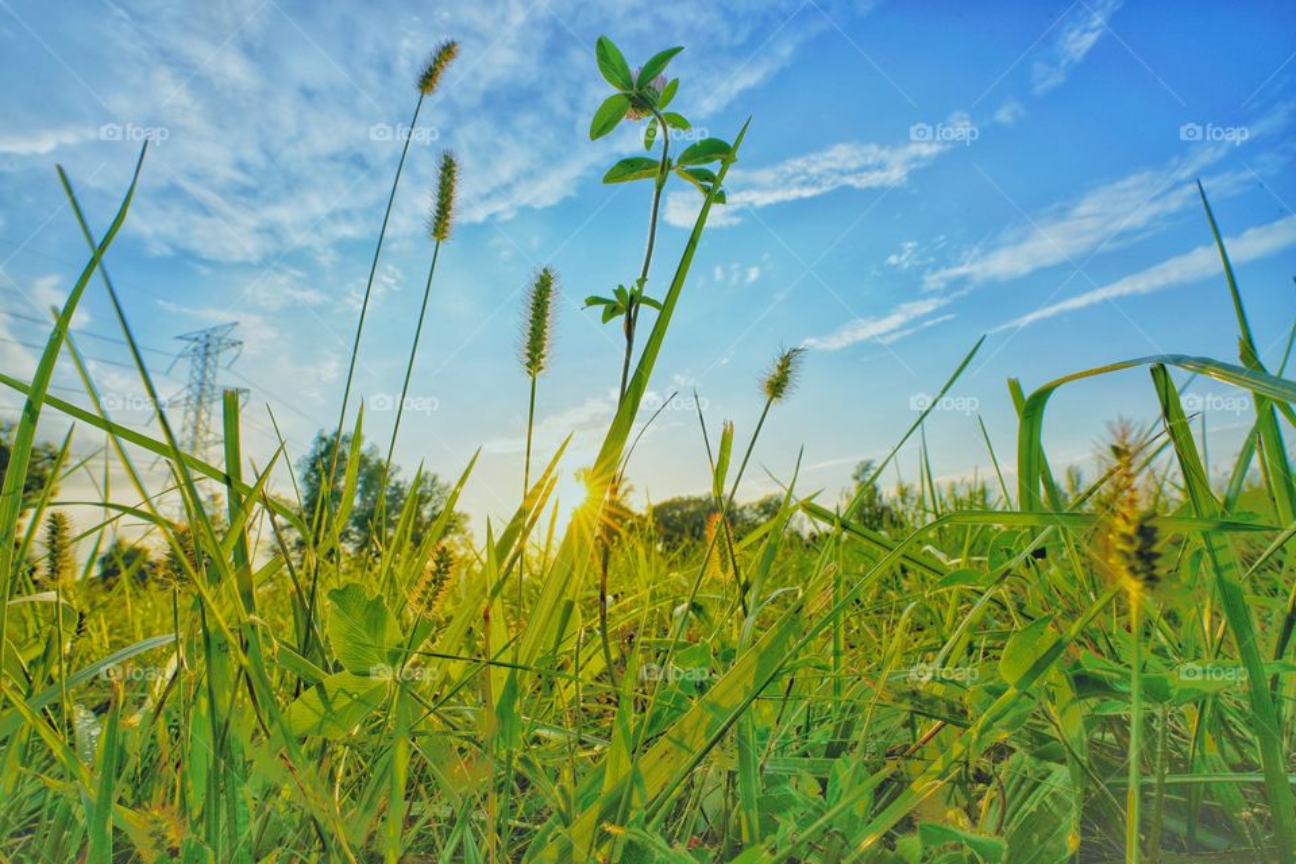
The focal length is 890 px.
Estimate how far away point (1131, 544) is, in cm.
22.5
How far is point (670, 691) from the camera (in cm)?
39.5
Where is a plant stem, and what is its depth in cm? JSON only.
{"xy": [365, 301], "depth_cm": 47.2}
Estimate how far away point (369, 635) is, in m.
0.323
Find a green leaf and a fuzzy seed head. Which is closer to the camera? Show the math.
Green leaf: at (336, 705), depth ≈ 33.5 cm
Fuzzy seed head: at (1129, 528), depth ≈ 22.6 cm
Comparison: 22.6 < 33.5
Answer: fuzzy seed head
